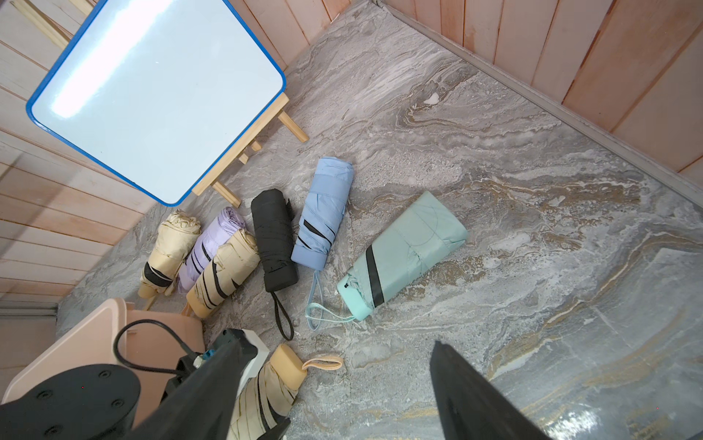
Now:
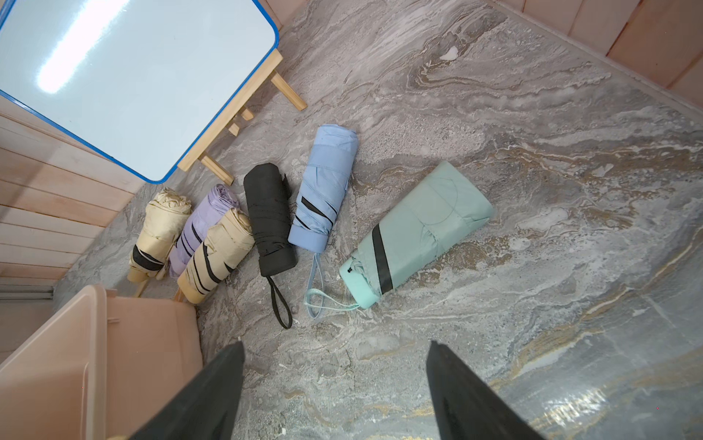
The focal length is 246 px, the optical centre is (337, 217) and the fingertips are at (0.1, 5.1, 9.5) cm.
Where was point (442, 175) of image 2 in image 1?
[424, 203]
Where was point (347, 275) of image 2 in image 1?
[344, 291]
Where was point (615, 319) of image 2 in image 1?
[570, 327]
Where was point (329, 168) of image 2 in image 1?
[328, 195]
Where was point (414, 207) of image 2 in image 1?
[401, 230]
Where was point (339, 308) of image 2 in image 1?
[337, 320]
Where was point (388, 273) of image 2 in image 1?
[379, 288]
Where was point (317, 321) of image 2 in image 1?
[316, 333]
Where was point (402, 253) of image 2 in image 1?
[391, 270]
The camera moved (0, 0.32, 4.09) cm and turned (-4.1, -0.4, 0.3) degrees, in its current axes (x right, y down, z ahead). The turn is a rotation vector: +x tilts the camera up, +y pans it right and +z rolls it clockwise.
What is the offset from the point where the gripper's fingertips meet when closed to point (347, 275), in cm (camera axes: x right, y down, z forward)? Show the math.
Match in image 1: (344, 291)
Lens distortion: small
With the camera's turn undone = (344, 291) rotated by (4.1, 0.4, -0.3) degrees = (346, 272)
Parallax in y = 272 − 275 = -3 px, too small to triangulate
Estimated depth ≈ 28.0 cm
Right of the camera ≈ 1.1 cm
Down from the camera ≈ 6.2 cm
From the fingertips = (right, down, depth) − fingertips = (1.1, 6.2, 28.0) − (0.1, 5.1, 9.5) = (1.0, 1.1, 18.5) cm
Would the fingertips close on that exact spot? no
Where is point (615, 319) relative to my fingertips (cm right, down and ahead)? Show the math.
Match in image 1: (570, 327)
Lens distortion: small
With the camera's turn undone = (570, 327) rotated by (4.1, 0.4, -0.3) degrees = (567, 306)
Parallax in x = 567 − 615 = -48 px
Pixels from centre = 567 − 337 = 230 px
Depth = (focal length × move right − pixels from centre × move ahead) ÷ parallax = (246 × 0 − 230 × 4.09) ÷ (-48) = (0 − 940.7) ÷ (-48) = -940.7 ÷ (-48) = 19.6 cm
Right of the camera ≈ 22.3 cm
Down from the camera ≈ 7.6 cm
From the fingertips = (right, down, depth) − fingertips = (22.3, 7.6, 19.6) − (0.1, 5.1, 9.5) = (22.2, 2.5, 10.1) cm
Would the fingertips close on that exact spot? no
